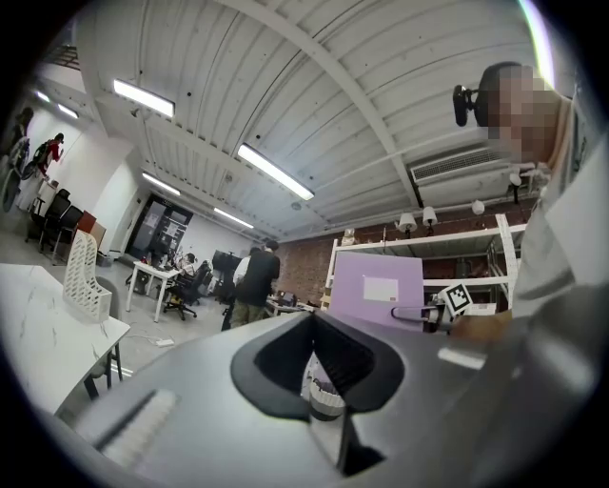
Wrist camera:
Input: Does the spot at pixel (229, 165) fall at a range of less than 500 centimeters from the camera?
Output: Yes
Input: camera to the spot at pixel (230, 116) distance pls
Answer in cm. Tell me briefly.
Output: From the viewpoint of this photo, the spot at pixel (230, 116) is 140.0 centimeters away.
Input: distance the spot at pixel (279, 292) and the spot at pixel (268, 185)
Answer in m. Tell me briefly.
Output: Going straight from the spot at pixel (279, 292) to the spot at pixel (268, 185) covers 2.655 meters.
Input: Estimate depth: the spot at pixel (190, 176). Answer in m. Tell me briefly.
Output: From the lens, the spot at pixel (190, 176) is about 2.800 meters away.
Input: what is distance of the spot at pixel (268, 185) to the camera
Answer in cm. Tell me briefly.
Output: Looking through the camera, the spot at pixel (268, 185) is about 256.9 centimeters away.
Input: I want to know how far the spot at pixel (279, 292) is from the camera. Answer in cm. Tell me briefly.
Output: In this image, the depth of the spot at pixel (279, 292) is roughly 365.9 centimeters.
